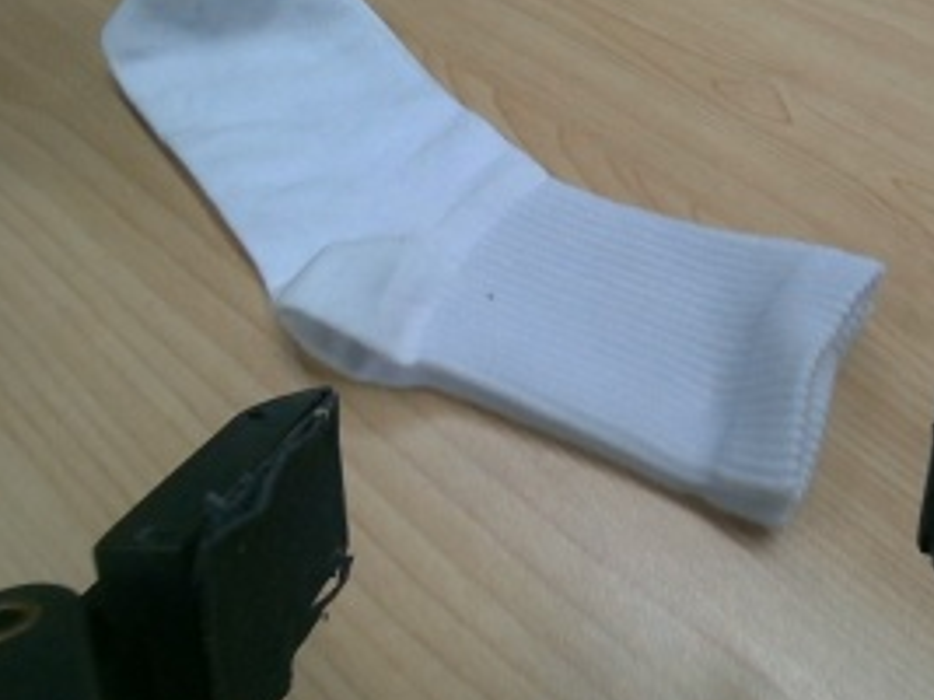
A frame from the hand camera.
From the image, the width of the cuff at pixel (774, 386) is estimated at 2 cm.
